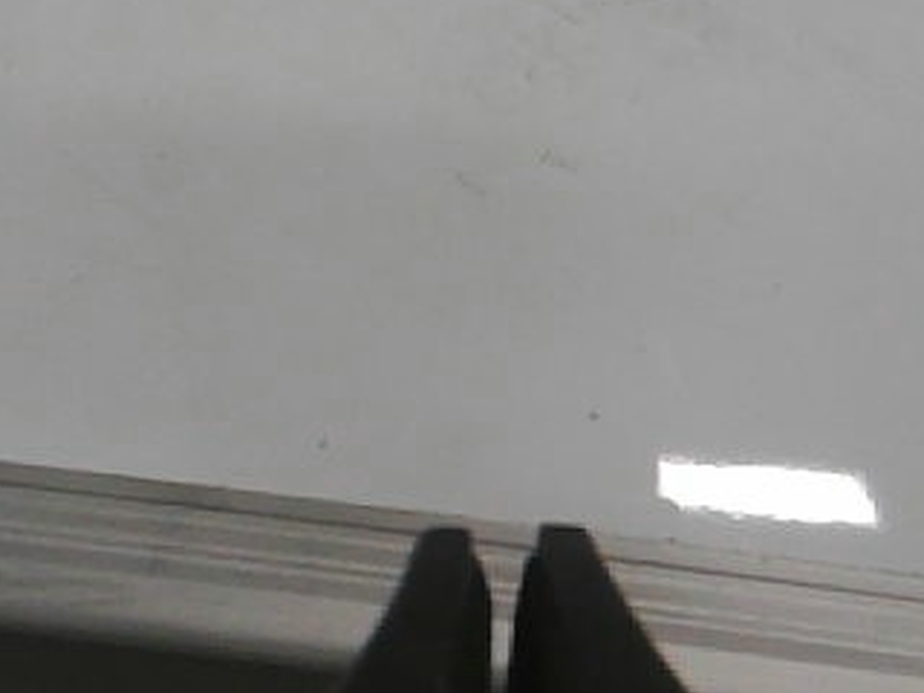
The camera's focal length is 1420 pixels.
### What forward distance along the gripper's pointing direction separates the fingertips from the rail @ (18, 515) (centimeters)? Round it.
6 cm.

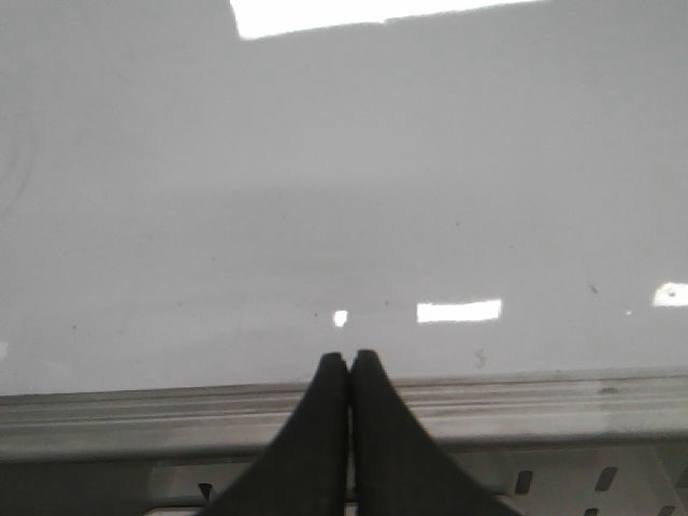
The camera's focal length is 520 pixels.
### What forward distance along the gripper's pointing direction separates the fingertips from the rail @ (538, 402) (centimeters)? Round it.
3 cm.

